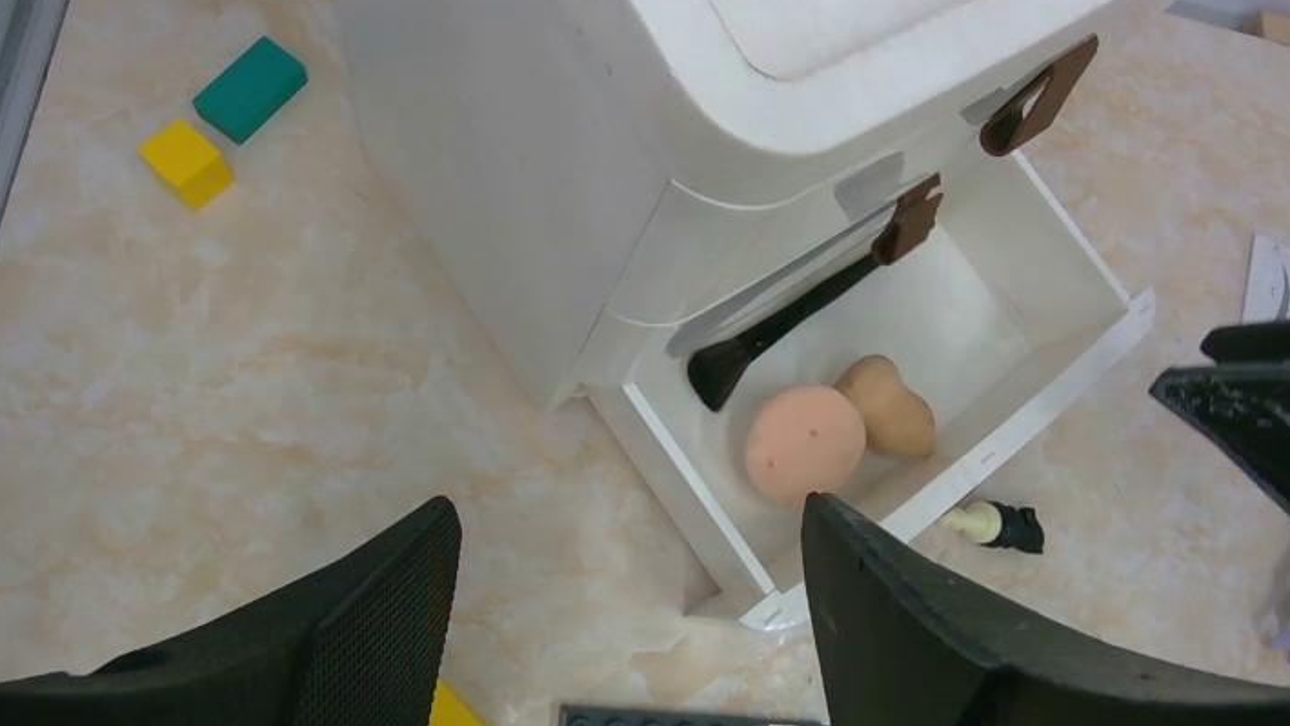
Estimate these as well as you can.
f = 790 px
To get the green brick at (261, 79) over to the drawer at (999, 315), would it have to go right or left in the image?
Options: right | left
right
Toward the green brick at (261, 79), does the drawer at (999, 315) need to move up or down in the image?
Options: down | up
up
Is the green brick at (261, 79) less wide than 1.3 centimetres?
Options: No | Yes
No
